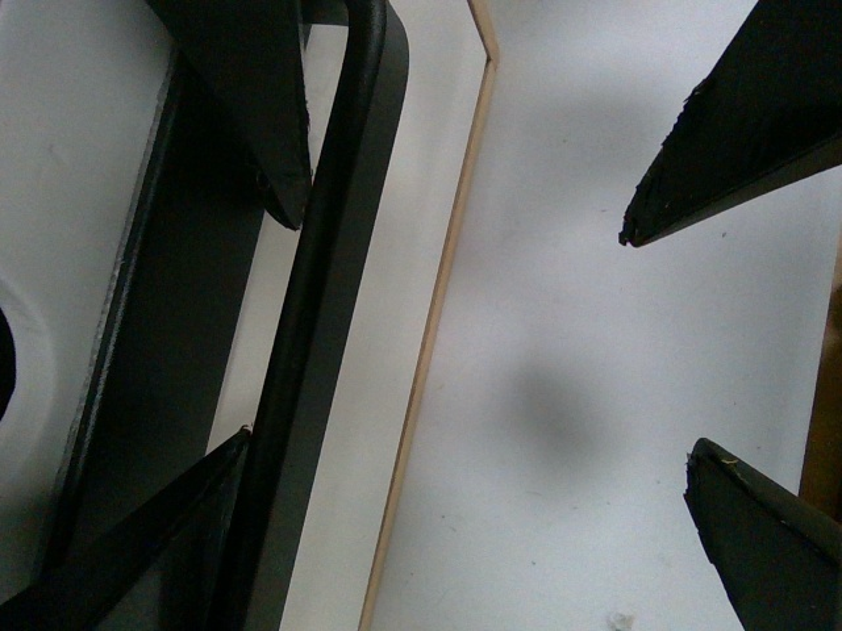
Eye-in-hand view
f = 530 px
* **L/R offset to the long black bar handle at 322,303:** 2.5 cm to the left.
